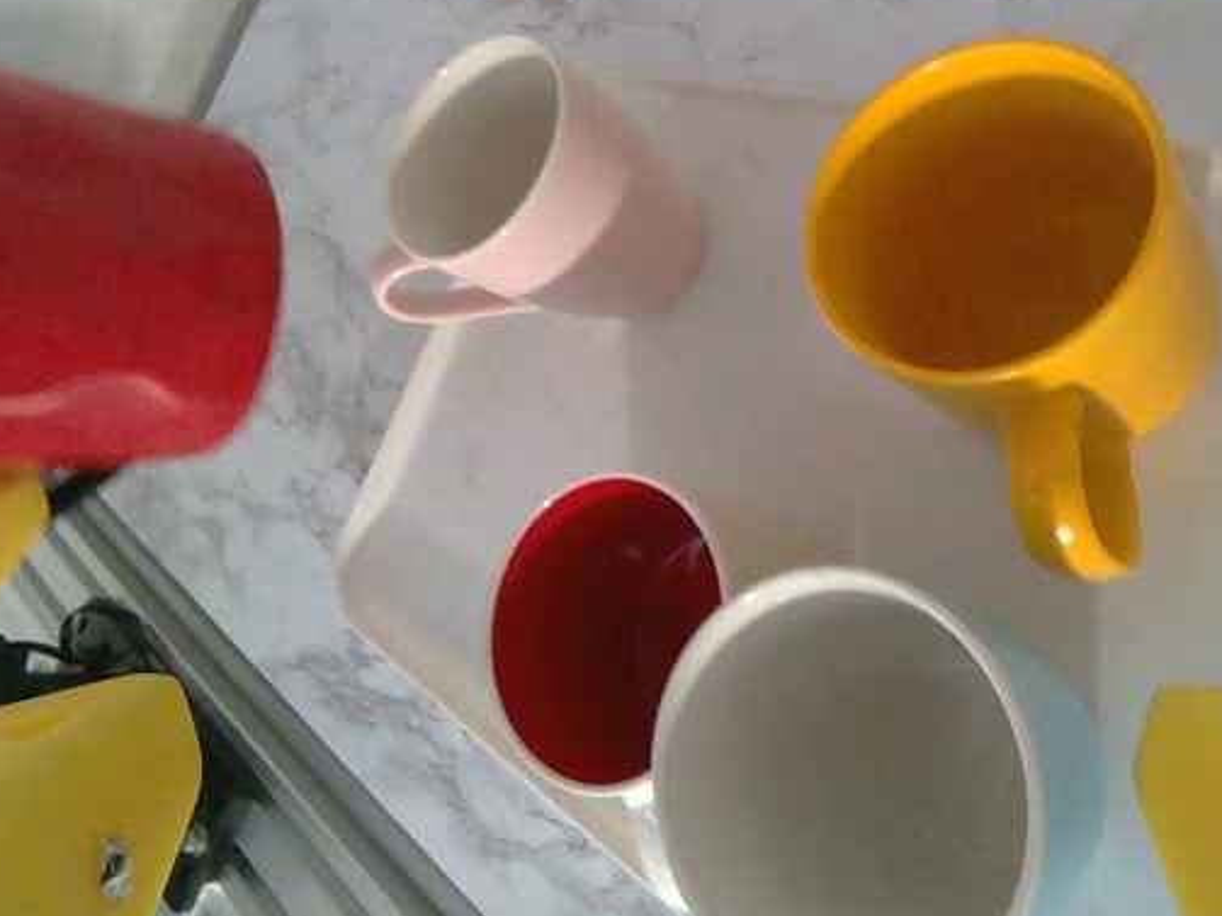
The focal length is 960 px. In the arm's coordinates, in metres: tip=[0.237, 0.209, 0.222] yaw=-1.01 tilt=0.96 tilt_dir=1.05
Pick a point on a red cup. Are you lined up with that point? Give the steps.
Red cup: at (54, 256)
Where the gripper would land if lowered straight down: (1073, 741)
Error right in the picture ≈ -0.132 m
Error up in the picture ≈ 0.085 m
Picture right, in the arm's axes = (cos(yaw), sin(yaw)) = (cos(-1.01), sin(-1.01)) = (0.532, -0.847)
Picture up, in the arm's axes = (-sin(yaw), cos(yaw)) = (0.847, 0.532)
Move = error right · picture right + error up · picture up = -0.132 · (0.532, -0.847) + 0.085 · (0.847, 0.532) = (0.002, 0.157) m
Target = tip + move = (0.237, 0.209) + (0.002, 0.157) = (0.239, 0.366) m
Length of the move = √(0.002² + 0.157²) = 0.157 m
Lined up (within 0.02 m)? 0.157 ≥ 0.02, so no
